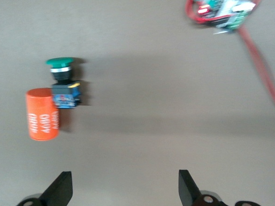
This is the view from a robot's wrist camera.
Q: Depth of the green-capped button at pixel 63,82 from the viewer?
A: The green-capped button at pixel 63,82 sits about 28.1 centimetres away.
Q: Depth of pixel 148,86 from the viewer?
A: Pixel 148,86 sits about 27.3 centimetres away.
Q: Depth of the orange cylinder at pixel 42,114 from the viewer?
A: The orange cylinder at pixel 42,114 sits about 28.9 centimetres away.
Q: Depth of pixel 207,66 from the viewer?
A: Pixel 207,66 sits about 24.5 centimetres away.
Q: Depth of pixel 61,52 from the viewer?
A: Pixel 61,52 sits about 29.1 centimetres away.
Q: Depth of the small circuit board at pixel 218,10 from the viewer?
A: The small circuit board at pixel 218,10 sits about 21.5 centimetres away.
